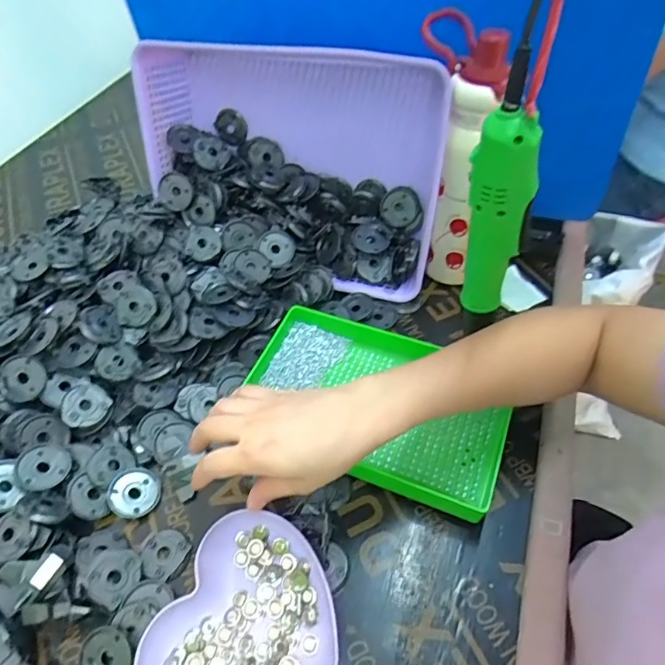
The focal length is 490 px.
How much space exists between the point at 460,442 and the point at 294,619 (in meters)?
0.203

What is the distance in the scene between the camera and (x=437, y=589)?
38.8 centimetres

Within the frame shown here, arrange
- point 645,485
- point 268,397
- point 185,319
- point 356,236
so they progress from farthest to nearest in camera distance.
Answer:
1. point 645,485
2. point 356,236
3. point 185,319
4. point 268,397

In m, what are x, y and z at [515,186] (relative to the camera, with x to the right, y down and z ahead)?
(0.121, -0.097, 0.326)

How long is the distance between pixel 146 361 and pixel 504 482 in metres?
0.367

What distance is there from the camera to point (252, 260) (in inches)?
22.39

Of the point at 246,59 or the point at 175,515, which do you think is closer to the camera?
the point at 175,515

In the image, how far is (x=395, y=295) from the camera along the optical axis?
56.8 cm

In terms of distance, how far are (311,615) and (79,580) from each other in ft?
0.612

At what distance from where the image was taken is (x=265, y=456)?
0.338 m

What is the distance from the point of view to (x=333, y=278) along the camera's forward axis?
0.589 metres

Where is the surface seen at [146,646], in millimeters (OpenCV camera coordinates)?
(-136, 229, 360)

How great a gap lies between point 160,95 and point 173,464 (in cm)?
39.8

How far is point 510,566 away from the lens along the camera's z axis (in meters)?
0.394

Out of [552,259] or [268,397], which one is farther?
[552,259]

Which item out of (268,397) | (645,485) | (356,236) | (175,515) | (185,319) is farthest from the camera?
(645,485)

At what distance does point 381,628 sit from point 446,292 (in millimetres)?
360

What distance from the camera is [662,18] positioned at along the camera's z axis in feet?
1.445

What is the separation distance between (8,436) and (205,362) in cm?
18.7

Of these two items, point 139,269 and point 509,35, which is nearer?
point 509,35

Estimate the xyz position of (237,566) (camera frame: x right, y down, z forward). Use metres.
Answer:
(-0.078, 0.191, 0.402)

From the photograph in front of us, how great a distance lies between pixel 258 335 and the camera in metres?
0.547

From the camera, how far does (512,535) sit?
0.409 meters
